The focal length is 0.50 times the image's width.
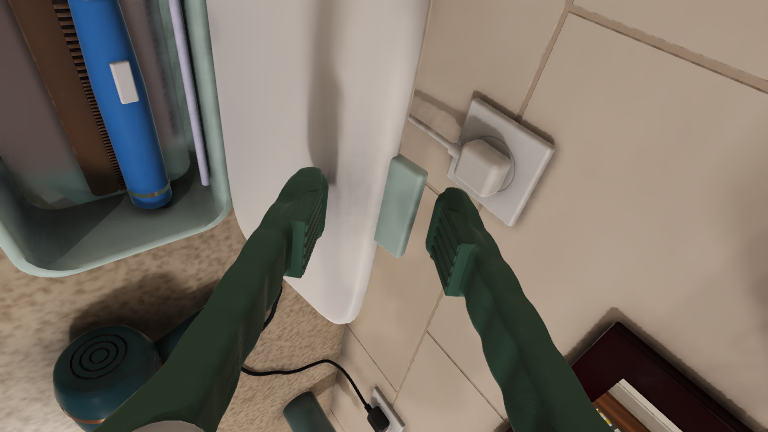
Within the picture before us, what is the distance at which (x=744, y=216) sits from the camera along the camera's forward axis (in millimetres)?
226

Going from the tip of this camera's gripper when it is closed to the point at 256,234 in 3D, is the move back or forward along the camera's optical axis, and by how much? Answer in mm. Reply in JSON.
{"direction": "back", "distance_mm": 51}

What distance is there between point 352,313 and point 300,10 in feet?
0.526

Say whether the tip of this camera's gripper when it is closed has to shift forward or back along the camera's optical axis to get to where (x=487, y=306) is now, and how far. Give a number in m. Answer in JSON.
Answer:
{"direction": "back", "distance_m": 0.051}

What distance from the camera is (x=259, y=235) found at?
0.126 metres

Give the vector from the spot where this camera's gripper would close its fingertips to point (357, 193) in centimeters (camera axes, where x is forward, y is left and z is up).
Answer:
(0.1, 1.0, 0.9)

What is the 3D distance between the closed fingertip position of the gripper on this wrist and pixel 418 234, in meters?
0.305

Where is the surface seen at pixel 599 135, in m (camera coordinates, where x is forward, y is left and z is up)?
(0.275, -0.149, 0.056)

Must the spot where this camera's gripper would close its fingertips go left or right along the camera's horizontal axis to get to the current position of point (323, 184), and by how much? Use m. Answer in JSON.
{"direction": "left", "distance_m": 0.023}

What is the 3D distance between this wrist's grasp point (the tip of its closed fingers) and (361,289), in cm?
5.9

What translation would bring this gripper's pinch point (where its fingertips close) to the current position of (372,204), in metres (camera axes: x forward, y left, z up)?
(-0.001, 0.003, 0.004)

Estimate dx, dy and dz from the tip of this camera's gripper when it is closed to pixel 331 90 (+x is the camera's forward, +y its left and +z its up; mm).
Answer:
(-17, 19, 49)

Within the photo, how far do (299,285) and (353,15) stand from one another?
0.582 feet

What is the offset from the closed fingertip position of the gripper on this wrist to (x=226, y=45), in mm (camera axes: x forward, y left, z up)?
(21, 76, 84)

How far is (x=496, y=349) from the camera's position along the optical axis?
4.54 inches

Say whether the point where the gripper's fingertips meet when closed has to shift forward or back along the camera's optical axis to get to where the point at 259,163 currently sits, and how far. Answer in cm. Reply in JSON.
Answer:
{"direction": "forward", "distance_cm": 5.1}

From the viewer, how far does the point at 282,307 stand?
0.568 metres

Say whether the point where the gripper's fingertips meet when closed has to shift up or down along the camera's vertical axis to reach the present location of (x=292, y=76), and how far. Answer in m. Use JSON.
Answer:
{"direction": "up", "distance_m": 0.059}

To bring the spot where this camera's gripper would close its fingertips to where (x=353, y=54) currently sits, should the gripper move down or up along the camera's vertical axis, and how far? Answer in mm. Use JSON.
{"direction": "up", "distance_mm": 57}

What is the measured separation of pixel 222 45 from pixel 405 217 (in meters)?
0.130
